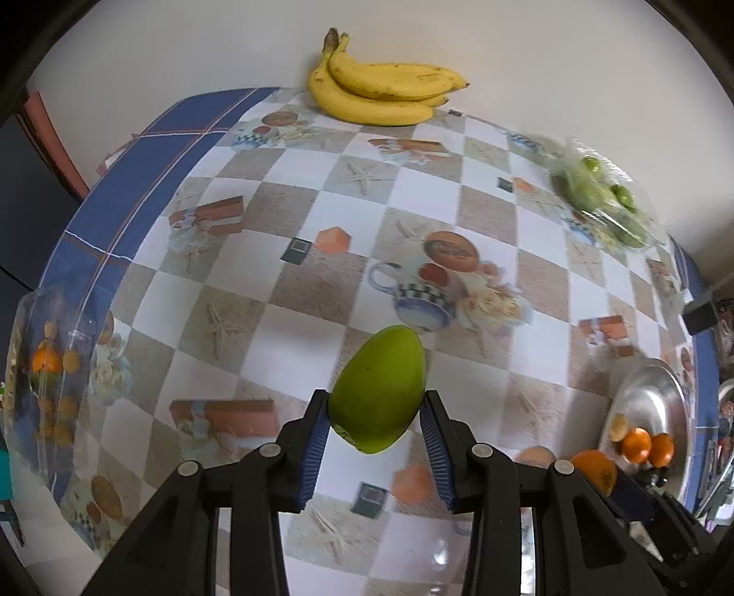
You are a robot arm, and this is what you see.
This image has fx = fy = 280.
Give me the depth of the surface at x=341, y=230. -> 9.4 inches
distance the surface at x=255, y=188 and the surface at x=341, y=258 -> 5.1 inches
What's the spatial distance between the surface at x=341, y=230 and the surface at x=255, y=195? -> 4.0 inches
